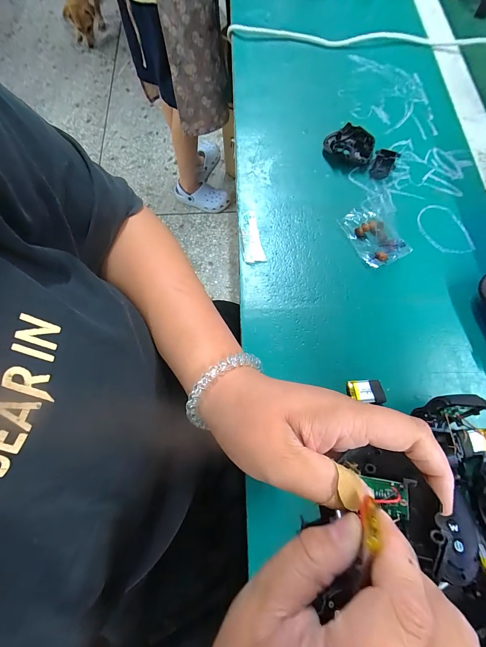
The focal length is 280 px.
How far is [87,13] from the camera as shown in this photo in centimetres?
146.8

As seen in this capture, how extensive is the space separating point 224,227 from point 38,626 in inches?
47.66

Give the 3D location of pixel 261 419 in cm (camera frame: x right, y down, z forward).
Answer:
(1.0, 5.1, 14.6)

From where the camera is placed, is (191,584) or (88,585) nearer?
(88,585)

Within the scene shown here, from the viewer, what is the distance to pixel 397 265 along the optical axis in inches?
12.03

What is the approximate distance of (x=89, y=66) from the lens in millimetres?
1557

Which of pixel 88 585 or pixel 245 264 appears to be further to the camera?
pixel 245 264

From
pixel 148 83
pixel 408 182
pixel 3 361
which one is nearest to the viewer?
pixel 3 361

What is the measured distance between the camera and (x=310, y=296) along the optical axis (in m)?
0.299

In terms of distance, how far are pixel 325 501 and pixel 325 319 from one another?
0.189m

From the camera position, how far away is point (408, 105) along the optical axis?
1.280ft

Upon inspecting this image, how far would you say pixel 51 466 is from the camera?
0.142 m

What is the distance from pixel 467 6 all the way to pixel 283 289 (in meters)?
0.708

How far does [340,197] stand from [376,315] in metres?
0.155

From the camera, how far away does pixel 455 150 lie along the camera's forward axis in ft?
1.165

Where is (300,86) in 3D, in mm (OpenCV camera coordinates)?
(86, -354, 412)

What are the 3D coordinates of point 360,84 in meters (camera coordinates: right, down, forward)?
(0.172, -0.350, 0.405)

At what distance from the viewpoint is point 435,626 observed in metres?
0.093

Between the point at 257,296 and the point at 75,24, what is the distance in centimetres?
218.0

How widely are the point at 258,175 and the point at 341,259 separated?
153mm

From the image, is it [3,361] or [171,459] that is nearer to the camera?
[3,361]

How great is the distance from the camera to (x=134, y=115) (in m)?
1.449

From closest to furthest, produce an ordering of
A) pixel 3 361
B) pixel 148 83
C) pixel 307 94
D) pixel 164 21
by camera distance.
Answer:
1. pixel 3 361
2. pixel 307 94
3. pixel 164 21
4. pixel 148 83
